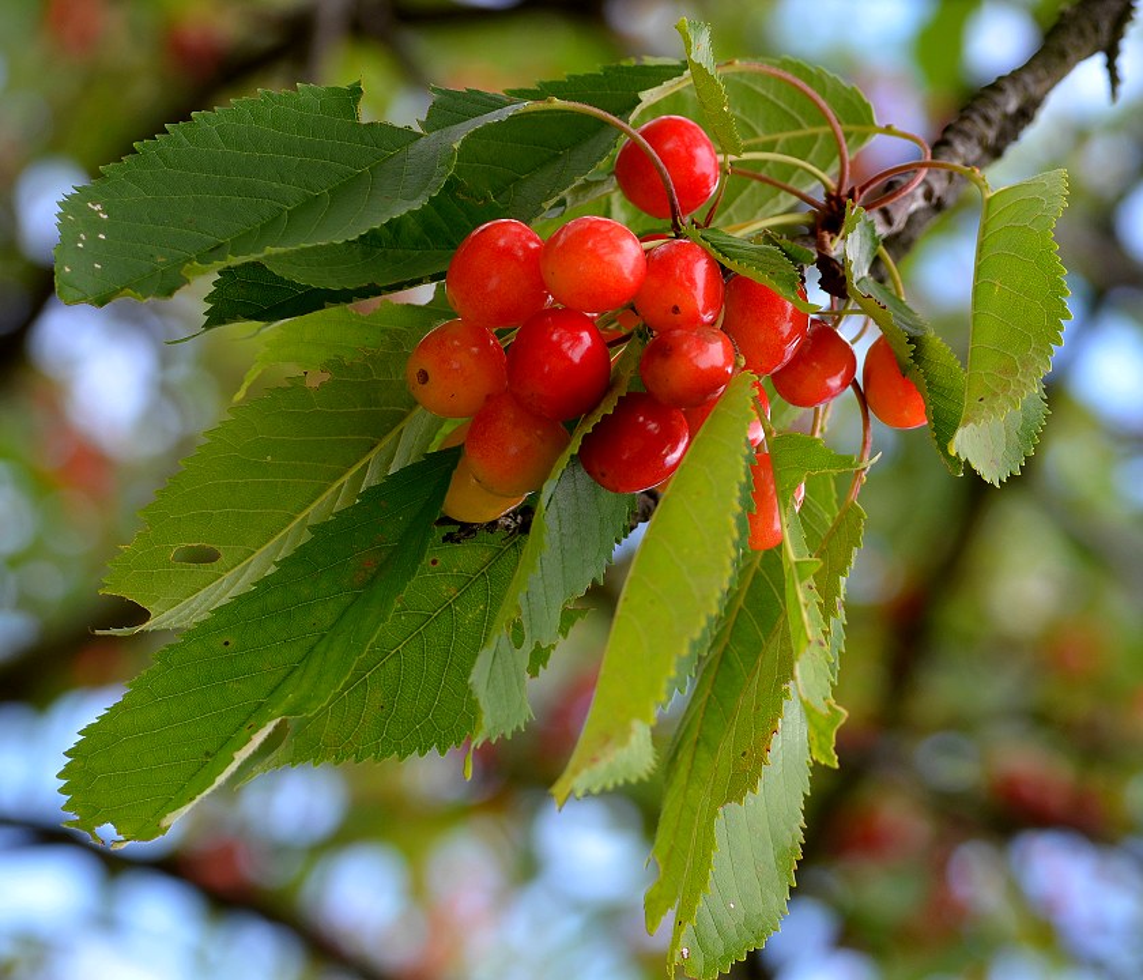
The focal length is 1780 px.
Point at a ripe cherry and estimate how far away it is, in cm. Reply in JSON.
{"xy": [558, 364], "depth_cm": 30.8}
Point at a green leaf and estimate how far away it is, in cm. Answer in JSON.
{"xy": [244, 192], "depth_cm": 31.4}
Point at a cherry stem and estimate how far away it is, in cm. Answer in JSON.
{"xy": [630, 135], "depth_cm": 33.1}
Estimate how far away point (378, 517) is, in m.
0.33
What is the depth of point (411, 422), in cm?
35.2
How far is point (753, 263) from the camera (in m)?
0.31
